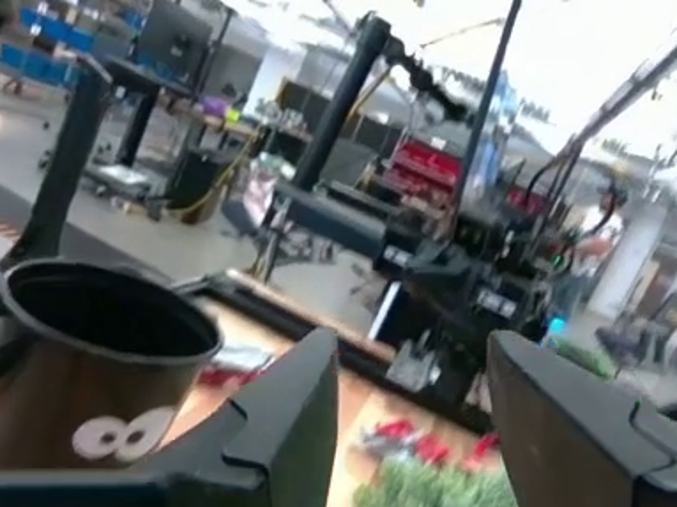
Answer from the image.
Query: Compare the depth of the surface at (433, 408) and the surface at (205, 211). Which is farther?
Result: Comparing the surface at (433, 408) with the surface at (205, 211), the object at greater depth is the surface at (205, 211).
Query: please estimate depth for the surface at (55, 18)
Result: In camera coordinates, the surface at (55, 18) has a depth of 4.92 m.
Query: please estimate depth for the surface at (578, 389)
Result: The range from the camera to the surface at (578, 389) is 0.08 m.
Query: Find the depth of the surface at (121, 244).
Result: Looking through the camera, the surface at (121, 244) is about 3.56 m away.
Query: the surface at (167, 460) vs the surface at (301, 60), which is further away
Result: Given the surface at (167, 460) and the surface at (301, 60), the farther one from the lens is the surface at (301, 60).
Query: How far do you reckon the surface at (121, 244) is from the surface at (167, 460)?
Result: Taking depth into account, the surface at (121, 244) and the surface at (167, 460) are 3.74 m apart.
